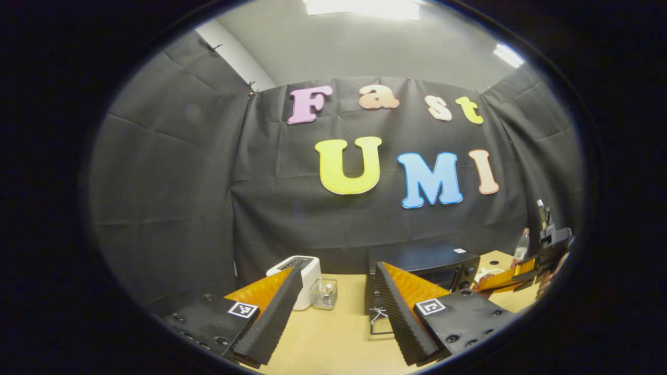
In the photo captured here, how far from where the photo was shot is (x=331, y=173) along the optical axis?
861 mm

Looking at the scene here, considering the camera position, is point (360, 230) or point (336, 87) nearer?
point (360, 230)

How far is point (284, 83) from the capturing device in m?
2.206

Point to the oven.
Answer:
[421,258]

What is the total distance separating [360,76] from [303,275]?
151.1cm

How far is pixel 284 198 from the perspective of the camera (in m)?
0.854

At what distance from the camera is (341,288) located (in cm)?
62.1

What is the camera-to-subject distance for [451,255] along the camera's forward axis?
1.293ft

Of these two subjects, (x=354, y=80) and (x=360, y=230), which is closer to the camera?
(x=360, y=230)

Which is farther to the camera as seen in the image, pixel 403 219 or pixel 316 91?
pixel 316 91

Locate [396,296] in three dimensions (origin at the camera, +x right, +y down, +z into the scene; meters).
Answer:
(0.039, 0.077, 0.080)

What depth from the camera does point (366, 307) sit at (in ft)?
1.300

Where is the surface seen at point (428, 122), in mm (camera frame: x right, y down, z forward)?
(601, -496, 856)

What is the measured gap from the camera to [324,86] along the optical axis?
3.438ft

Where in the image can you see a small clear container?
(324, 294)

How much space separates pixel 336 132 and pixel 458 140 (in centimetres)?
78.2

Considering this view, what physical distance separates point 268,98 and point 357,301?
1.519 m

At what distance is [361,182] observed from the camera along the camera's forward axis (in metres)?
0.831

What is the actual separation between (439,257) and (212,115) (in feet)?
4.297
